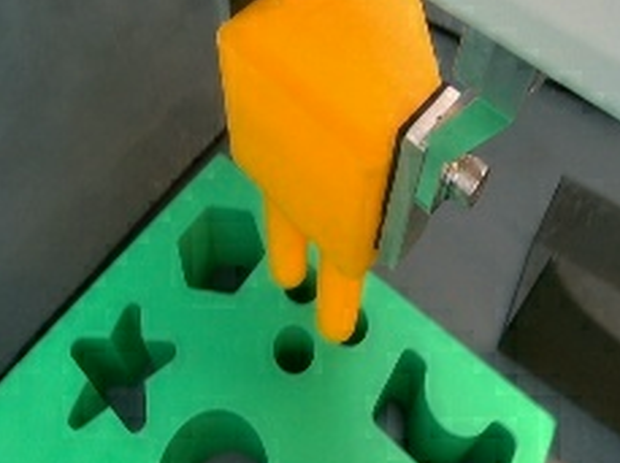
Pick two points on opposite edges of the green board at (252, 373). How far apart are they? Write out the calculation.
Actual size ≈ 25.5 cm
Edge pixels: (9, 373), (496, 373)
Size in the image = 496 - 9 = 487 px
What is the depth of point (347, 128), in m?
0.115
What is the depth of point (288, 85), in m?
0.122
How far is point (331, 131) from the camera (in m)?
0.117
